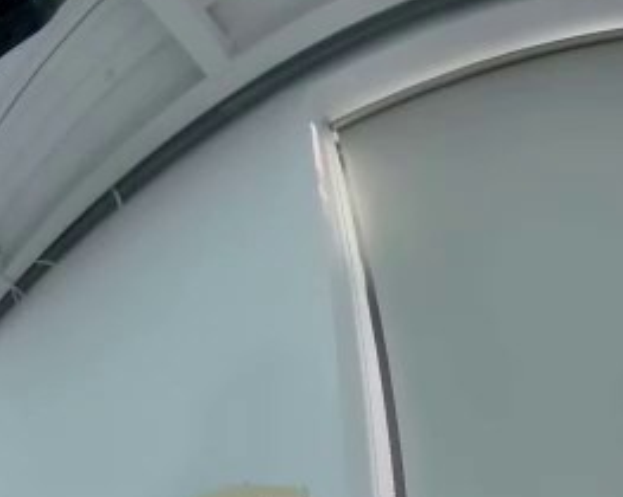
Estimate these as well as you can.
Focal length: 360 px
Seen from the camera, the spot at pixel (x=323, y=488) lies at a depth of 14 in.
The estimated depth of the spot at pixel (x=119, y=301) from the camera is 41 in.
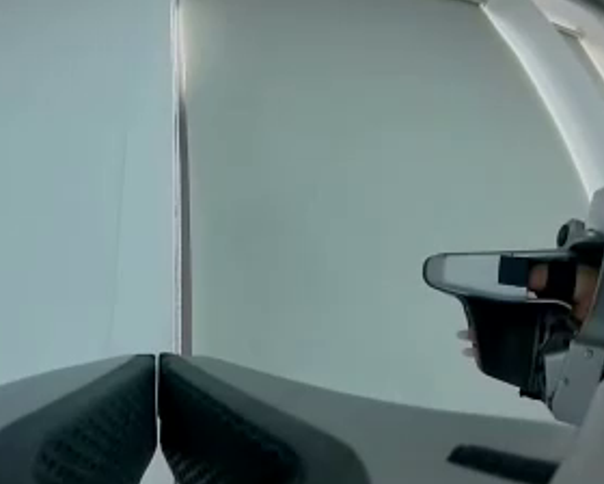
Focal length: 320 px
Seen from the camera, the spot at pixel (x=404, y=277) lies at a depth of 35 in.
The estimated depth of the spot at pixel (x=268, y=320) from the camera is 29 in.
